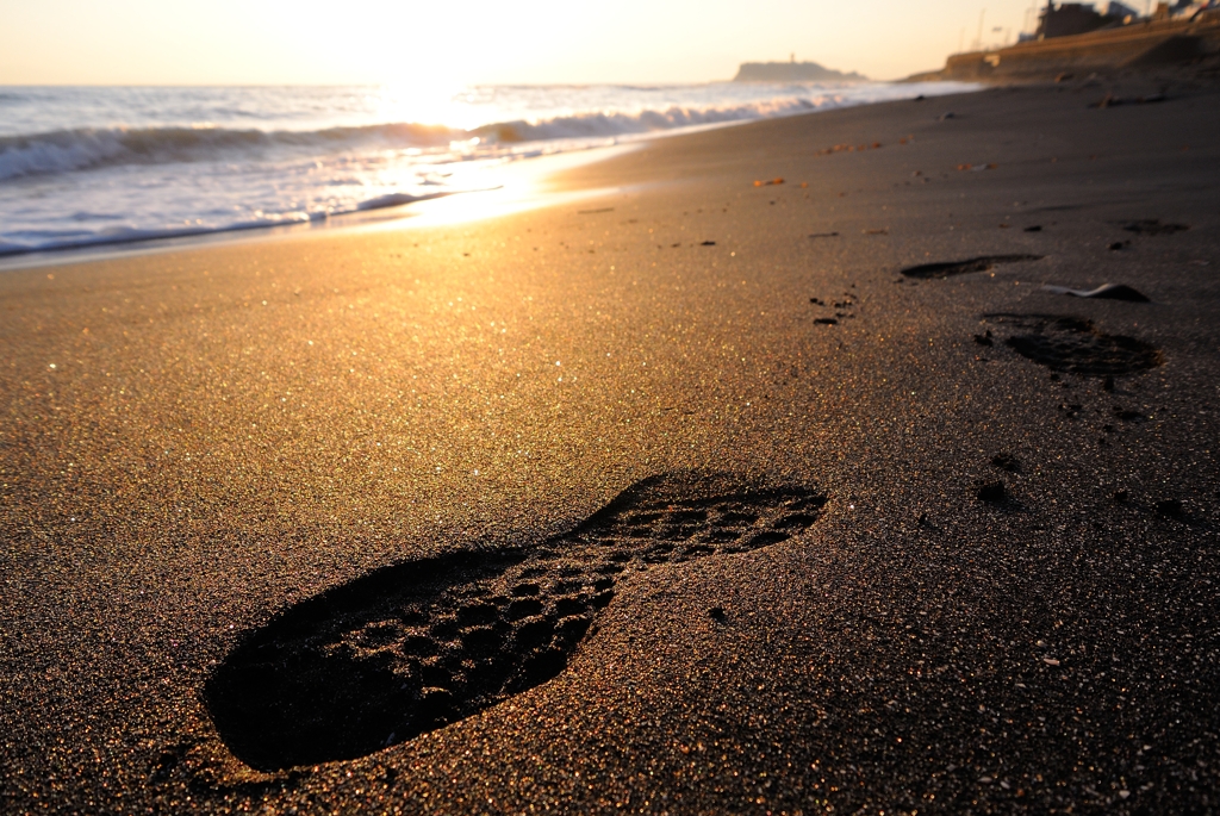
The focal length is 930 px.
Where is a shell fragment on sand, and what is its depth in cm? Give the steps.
Position in the image: (1102, 293)
Opposite edges: (1043, 288), (1151, 301)
Span in pixels = sqrt((1151 - 1043)^2 + (301 - 288)^2) = 109 px
Physical span: about 11.0 cm
Distance from the camera = focal length * physical span / span in pixels = 930 * 11.0 / 109 = 93.9 cm
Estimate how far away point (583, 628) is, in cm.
54.2
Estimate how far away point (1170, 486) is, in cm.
61.8
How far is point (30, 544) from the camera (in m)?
0.629
